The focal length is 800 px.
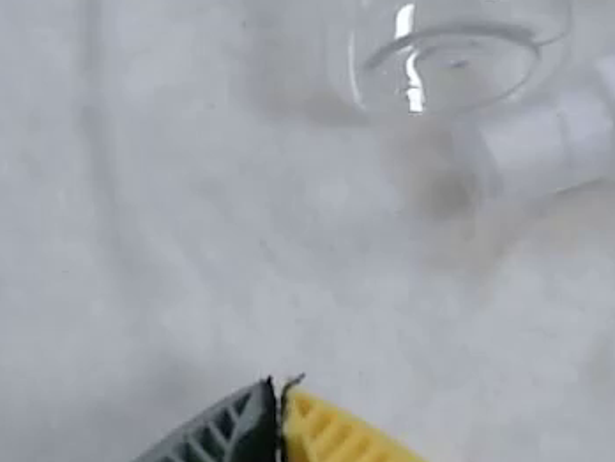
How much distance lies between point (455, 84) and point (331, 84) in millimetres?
27

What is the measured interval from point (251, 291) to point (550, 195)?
65mm

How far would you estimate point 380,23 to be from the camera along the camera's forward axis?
0.581ft

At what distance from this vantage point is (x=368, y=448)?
11.4 centimetres

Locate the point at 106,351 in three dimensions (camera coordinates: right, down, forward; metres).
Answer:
(-0.041, 0.025, 0.164)

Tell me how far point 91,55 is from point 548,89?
0.101 meters

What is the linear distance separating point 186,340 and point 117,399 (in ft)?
0.058

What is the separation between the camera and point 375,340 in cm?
16.0

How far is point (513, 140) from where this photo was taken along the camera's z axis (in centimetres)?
16.3

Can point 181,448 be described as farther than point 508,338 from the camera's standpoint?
No

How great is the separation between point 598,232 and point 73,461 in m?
0.115

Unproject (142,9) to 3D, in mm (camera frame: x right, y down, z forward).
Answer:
(-38, -50, 185)

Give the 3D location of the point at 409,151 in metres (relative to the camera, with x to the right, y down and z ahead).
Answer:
(0.022, -0.017, 0.171)

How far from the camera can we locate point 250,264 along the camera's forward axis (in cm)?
16.7

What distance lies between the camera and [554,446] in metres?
0.150

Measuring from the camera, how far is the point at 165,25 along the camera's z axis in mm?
184

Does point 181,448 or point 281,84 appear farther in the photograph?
point 281,84

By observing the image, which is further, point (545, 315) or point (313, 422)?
point (545, 315)

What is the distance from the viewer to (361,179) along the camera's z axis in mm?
170

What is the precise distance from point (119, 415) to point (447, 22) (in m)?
0.108

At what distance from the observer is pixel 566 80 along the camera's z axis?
0.170 meters
